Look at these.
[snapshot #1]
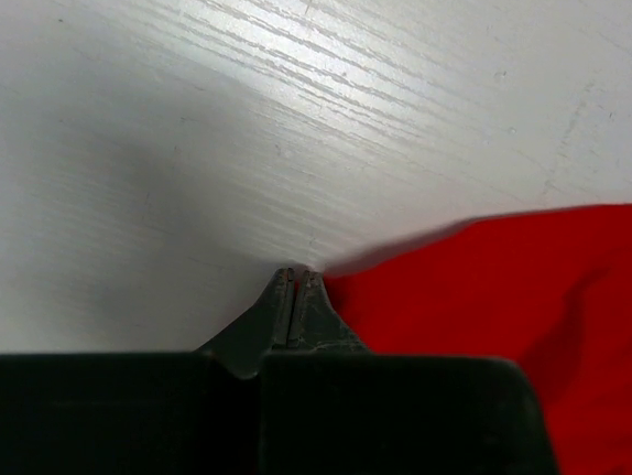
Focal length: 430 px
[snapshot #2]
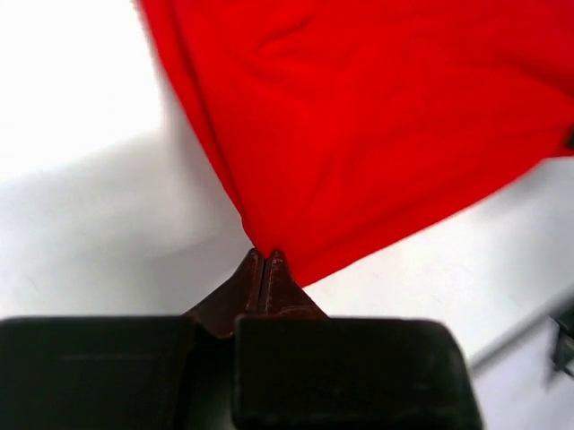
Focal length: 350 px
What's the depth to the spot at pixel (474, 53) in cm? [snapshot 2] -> Somewhere near 22.5 cm.
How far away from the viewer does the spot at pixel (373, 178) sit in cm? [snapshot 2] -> I'd say 21.3 cm.
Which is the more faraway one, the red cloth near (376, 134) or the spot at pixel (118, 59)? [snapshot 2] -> the red cloth near (376, 134)
